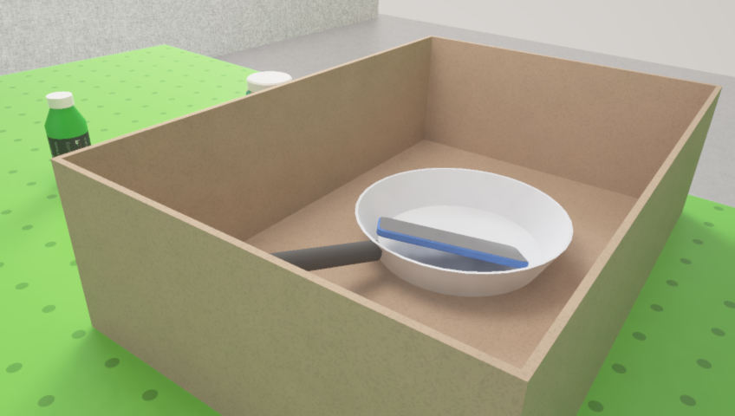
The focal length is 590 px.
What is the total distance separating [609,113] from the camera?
30.97 inches

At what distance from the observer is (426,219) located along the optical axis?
73.2 centimetres

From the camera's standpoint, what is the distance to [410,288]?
0.613m

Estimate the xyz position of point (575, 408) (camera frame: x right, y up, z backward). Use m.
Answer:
(0.159, -0.153, -0.453)

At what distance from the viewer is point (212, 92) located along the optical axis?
1175mm

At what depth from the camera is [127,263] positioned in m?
0.461

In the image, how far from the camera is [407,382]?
319 mm

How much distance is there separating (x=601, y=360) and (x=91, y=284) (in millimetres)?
447

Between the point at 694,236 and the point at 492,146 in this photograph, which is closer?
the point at 694,236

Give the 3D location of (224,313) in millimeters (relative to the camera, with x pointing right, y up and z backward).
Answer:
(-98, -72, -404)

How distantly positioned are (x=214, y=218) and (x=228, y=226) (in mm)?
25

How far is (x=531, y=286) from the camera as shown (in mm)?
621

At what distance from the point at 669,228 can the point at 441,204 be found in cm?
26.8

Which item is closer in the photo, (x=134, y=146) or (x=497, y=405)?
(x=497, y=405)

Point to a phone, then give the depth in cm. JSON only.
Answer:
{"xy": [451, 242], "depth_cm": 61.2}

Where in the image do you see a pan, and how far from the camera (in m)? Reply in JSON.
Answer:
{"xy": [455, 211], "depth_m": 0.752}

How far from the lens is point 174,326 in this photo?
1.489 ft

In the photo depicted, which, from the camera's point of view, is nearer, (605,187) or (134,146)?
(134,146)

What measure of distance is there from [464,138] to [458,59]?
4.82 inches
